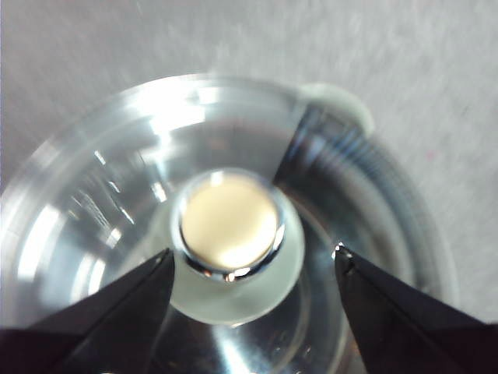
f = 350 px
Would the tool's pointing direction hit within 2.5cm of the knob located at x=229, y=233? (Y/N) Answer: Y
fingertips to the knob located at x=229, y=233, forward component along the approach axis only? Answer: 11mm
